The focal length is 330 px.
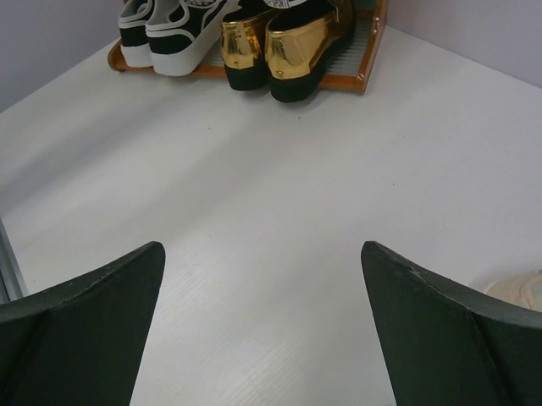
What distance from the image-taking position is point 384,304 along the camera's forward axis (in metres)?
0.122

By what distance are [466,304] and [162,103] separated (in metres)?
0.599

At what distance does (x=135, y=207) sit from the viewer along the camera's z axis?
1.580ft

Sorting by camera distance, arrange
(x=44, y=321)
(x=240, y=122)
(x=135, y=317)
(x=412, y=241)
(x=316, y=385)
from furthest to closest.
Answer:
1. (x=240, y=122)
2. (x=412, y=241)
3. (x=316, y=385)
4. (x=135, y=317)
5. (x=44, y=321)

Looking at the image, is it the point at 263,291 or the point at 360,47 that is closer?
the point at 263,291

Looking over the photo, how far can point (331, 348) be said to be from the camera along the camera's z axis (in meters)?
0.339

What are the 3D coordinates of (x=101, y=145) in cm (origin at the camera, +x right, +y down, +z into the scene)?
(-29.0, -10.3, 56.3)

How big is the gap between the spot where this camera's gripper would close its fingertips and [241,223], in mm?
286

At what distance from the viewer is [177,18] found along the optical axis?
56.6cm

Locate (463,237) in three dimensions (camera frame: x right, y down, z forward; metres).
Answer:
(0.216, 0.035, 0.369)

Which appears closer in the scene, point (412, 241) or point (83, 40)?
point (412, 241)

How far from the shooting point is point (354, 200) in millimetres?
418

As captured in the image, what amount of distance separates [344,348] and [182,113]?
0.441 m

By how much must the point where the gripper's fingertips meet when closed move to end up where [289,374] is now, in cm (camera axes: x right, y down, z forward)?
(2.2, 15.1, 18.5)

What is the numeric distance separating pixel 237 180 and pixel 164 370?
0.826 ft

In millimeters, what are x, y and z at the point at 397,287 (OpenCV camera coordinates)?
(42, 27, 110)

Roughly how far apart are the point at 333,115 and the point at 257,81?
4.95 inches

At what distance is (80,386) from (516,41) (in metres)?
0.576

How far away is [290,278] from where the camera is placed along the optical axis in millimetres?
384

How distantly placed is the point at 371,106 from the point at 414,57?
0.122 metres

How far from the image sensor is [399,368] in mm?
109

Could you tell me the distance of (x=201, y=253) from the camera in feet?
1.386

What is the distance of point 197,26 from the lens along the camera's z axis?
1.813 feet

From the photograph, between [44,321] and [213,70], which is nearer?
[44,321]

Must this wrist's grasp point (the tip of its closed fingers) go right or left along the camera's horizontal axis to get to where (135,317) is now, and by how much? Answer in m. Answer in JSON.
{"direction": "left", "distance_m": 0.044}

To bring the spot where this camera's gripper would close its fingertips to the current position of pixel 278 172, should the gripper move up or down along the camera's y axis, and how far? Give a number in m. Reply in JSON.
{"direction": "up", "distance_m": 0.067}

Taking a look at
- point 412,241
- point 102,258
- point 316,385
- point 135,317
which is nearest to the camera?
point 135,317
